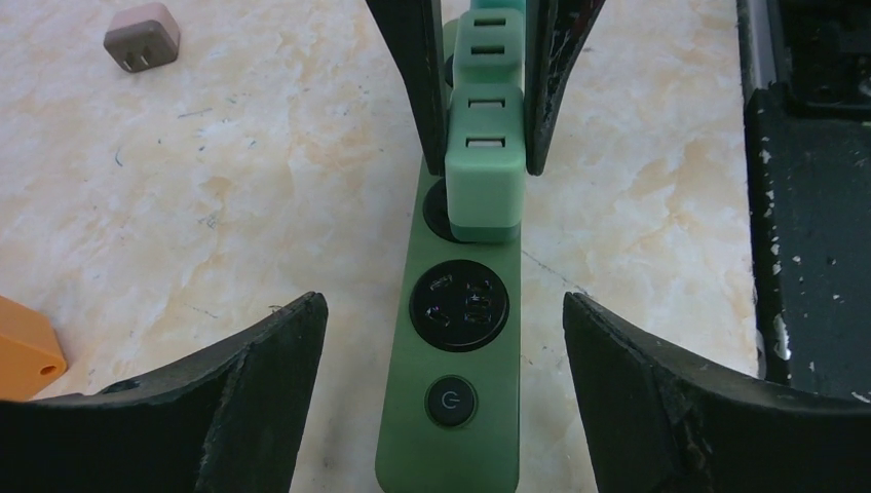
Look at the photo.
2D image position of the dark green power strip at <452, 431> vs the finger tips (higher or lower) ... lower
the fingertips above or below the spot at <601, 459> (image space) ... above
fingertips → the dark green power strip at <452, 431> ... 4.0 cm
